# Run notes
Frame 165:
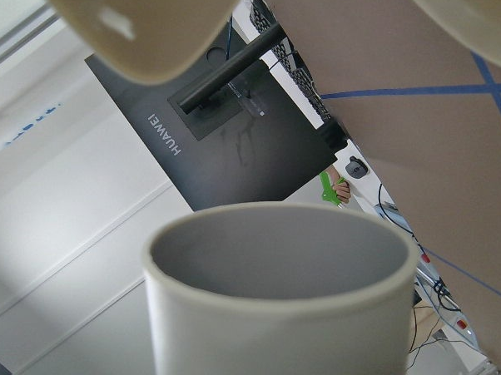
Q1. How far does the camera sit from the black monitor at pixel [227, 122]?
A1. about 83.2cm

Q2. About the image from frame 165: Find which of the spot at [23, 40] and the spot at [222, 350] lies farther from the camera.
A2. the spot at [23, 40]

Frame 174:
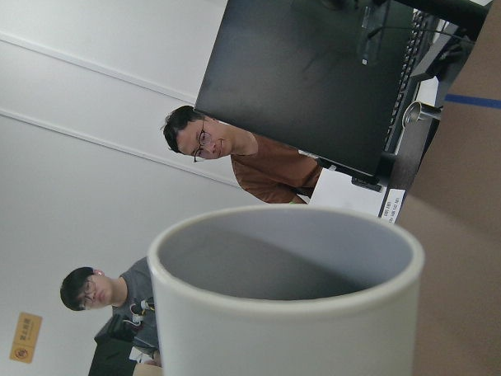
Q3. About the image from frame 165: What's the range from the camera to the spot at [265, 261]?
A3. about 15.6cm

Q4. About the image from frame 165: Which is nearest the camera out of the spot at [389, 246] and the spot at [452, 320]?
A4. the spot at [389, 246]

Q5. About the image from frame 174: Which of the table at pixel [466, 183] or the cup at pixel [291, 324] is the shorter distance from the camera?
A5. the cup

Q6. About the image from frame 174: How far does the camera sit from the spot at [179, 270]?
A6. about 13.4cm

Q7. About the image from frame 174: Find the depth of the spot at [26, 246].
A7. about 249.5cm

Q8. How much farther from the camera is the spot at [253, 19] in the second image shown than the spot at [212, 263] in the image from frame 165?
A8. 44.7cm

